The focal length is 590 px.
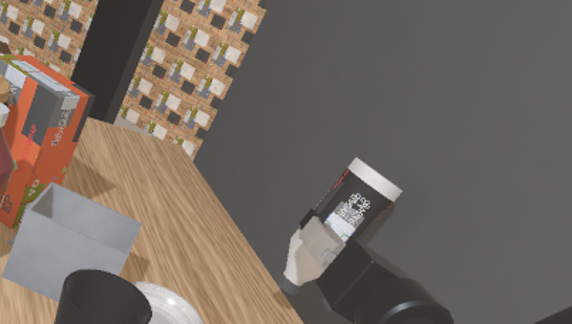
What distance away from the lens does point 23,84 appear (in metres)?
0.565

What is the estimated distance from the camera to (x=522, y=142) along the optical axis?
2.113ft

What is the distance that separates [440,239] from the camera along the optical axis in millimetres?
682

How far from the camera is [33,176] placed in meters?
0.582

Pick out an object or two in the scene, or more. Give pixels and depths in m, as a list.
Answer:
- bottle (345, 215): 0.674 m
